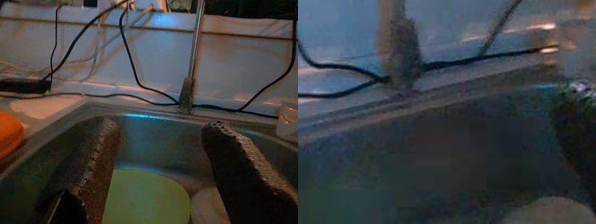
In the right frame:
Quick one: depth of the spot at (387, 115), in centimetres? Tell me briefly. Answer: Measured from the camera, the spot at (387, 115) is 50.3 centimetres away.
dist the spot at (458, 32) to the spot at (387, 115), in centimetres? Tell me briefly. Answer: As the crow flies, the spot at (458, 32) to the spot at (387, 115) is 19.6 centimetres.
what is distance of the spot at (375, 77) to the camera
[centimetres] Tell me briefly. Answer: The z-distance from the camera to the spot at (375, 77) is 55.8 centimetres.
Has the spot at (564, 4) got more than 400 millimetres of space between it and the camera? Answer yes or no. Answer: yes
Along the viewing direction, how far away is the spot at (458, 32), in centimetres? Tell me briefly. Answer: Relative to the camera, the spot at (458, 32) sits at a depth of 63.8 centimetres.
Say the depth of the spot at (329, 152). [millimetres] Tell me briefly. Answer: The spot at (329, 152) sits 468 millimetres from the camera.
